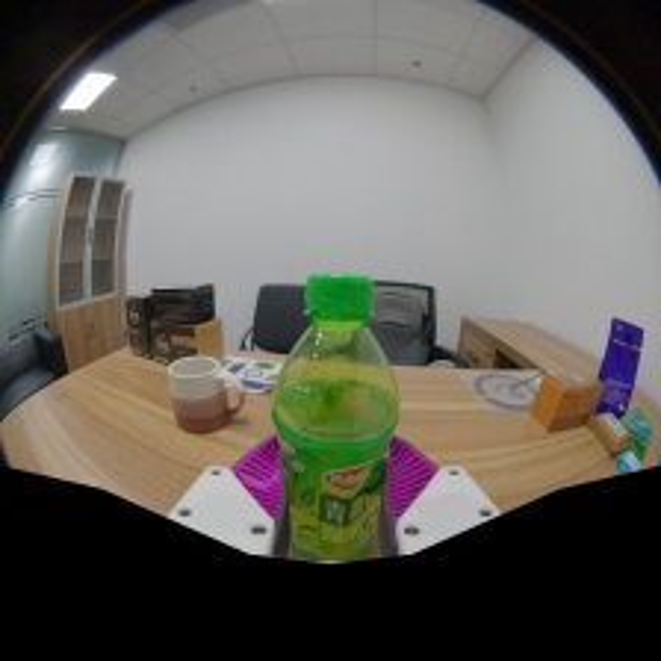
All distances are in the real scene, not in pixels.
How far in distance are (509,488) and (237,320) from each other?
1.836m

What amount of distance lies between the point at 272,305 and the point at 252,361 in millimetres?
946

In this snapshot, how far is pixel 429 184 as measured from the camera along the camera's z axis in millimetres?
1404

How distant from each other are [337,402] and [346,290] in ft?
0.131

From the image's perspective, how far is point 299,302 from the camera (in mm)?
1424

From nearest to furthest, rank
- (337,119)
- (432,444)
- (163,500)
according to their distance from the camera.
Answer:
1. (163,500)
2. (432,444)
3. (337,119)

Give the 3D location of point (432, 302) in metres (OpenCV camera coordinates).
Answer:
(0.501, -0.133, 1.221)

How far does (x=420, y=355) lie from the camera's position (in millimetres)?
1094

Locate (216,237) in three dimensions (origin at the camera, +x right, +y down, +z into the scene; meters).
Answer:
(-0.839, -0.667, 1.663)

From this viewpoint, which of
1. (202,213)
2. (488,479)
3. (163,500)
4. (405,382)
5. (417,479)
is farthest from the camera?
(202,213)

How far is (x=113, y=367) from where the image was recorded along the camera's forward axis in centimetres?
41.9

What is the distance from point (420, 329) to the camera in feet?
3.680

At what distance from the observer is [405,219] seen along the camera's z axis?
1487 millimetres

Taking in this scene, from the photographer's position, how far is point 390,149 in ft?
4.517

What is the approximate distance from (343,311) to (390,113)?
6.525 feet

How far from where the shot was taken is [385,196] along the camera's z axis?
4.814ft

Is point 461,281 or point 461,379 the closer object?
point 461,379

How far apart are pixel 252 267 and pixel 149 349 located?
129.0 centimetres

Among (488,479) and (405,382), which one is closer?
(488,479)

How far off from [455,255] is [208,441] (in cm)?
166.8

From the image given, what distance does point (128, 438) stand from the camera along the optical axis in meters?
0.233

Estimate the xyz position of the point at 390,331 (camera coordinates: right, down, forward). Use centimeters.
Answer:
(26.1, 1.3, 112.5)
